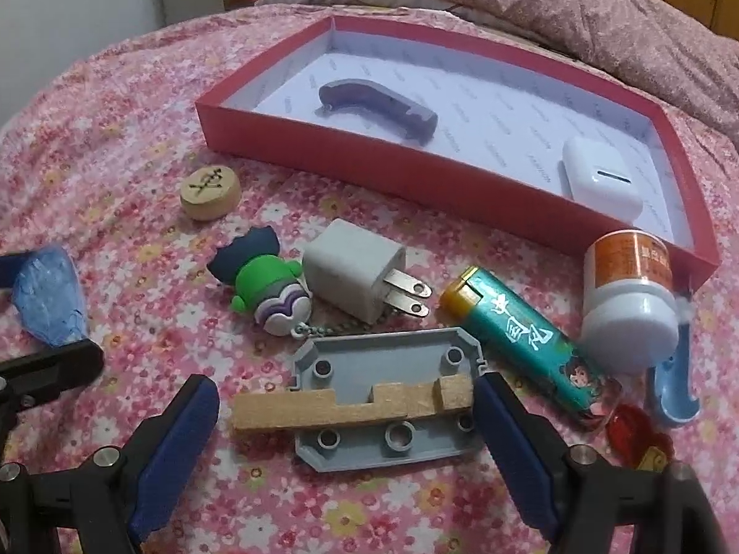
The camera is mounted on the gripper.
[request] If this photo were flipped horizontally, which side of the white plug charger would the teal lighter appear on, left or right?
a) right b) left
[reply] b
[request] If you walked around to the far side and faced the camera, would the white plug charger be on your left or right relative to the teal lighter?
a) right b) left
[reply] a
